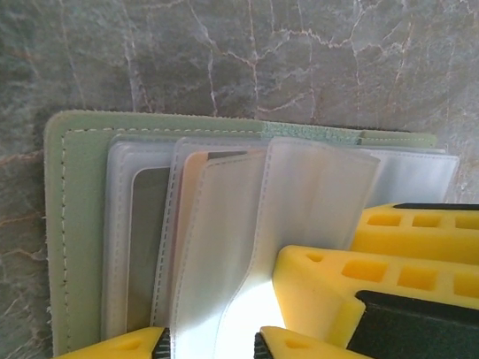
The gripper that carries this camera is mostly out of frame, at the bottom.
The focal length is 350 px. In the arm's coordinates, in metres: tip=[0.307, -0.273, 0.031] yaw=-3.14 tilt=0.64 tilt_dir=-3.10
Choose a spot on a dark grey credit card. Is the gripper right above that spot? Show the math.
Dark grey credit card: pixel (145, 243)
Where the gripper would land: (195, 325)
Gap right in the picture ≈ -0.011 m
Gap up in the picture ≈ 0.029 m
Picture right, in the arm's axes = (cos(yaw), sin(yaw)) = (cos(-3.14), sin(-3.14)) = (-1.000, -0.002)
Picture up, in the arm's axes = (-sin(yaw), cos(yaw)) = (0.002, -1.000)
Move = gap right · picture right + gap up · picture up = -0.011 · (-1.000, -0.002) + 0.029 · (0.002, -1.000) = (0.011, -0.029) m
New position = tip + move = (0.307, -0.273) + (0.011, -0.029) = (0.318, -0.302) m
Length of the move = √(0.011² + (-0.029)²) = 0.031 m
Lined up (within 0.02 m)? 0.031 ≥ 0.02, so no
